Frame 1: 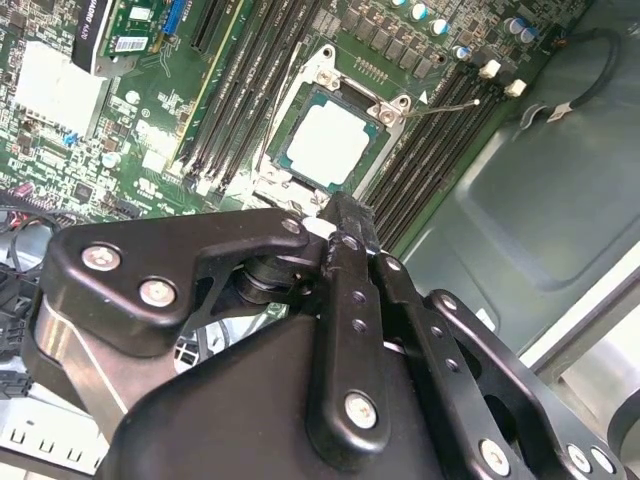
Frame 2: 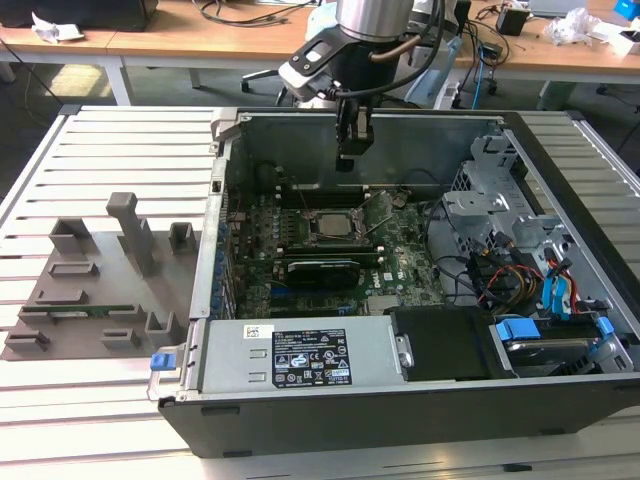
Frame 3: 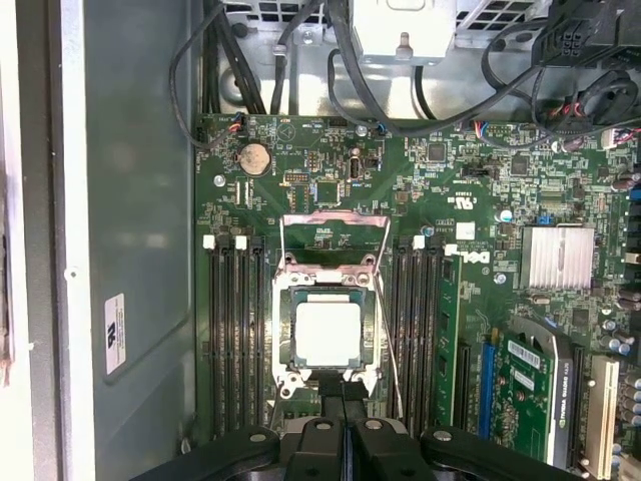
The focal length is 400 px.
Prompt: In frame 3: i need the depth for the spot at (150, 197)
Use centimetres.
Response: about 19.7 centimeters

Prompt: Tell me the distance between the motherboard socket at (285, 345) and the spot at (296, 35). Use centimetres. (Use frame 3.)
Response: about 21.6 centimeters

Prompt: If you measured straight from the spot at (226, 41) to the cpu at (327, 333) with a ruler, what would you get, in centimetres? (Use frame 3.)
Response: about 21.0 centimeters

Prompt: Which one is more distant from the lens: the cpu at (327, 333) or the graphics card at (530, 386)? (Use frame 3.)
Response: the cpu

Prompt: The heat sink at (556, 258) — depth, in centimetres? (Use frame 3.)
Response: about 27.0 centimeters

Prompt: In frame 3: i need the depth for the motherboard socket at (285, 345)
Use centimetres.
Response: about 27.8 centimeters

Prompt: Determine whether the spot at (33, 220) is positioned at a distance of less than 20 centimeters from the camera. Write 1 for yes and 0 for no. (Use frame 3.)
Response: 1

